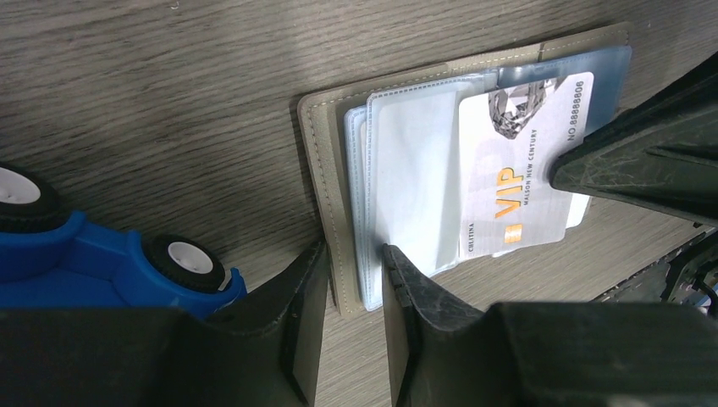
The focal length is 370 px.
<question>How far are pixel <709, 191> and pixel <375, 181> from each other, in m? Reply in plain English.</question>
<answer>Roughly 0.133 m.</answer>
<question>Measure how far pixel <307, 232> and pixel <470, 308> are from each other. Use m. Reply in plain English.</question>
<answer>Straight line: 0.080 m.</answer>
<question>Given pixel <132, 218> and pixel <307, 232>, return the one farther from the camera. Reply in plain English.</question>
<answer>The more distant is pixel <307, 232>.</answer>
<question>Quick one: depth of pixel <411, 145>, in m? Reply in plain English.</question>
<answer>Approximately 0.139 m.</answer>
